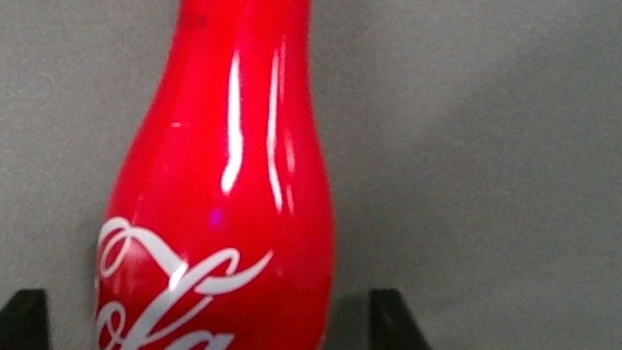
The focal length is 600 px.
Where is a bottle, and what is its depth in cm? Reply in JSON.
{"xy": [225, 192], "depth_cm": 10.9}
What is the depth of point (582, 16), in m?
0.148
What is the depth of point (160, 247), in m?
0.109
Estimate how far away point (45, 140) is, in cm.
15.3
